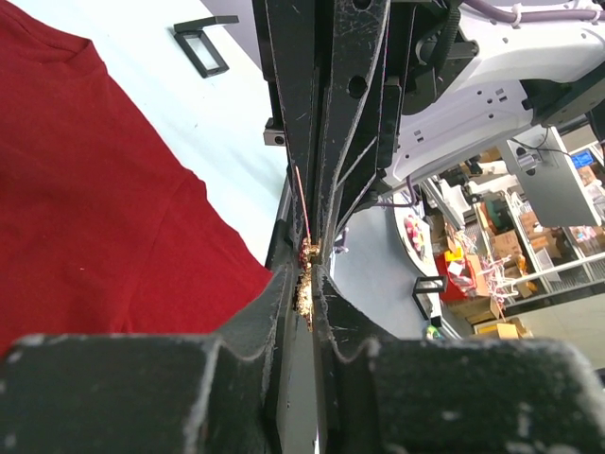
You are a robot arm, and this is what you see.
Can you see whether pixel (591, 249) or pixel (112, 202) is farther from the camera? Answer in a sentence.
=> The more distant is pixel (591, 249).
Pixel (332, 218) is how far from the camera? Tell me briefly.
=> Maybe 185 mm.
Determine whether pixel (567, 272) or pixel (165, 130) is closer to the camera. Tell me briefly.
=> Pixel (165, 130).
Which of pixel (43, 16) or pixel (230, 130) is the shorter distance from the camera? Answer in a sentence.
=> Pixel (43, 16) is closer.
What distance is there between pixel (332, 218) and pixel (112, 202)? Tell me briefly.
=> roughly 243 mm
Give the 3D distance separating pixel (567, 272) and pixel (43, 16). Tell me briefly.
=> 4799 mm
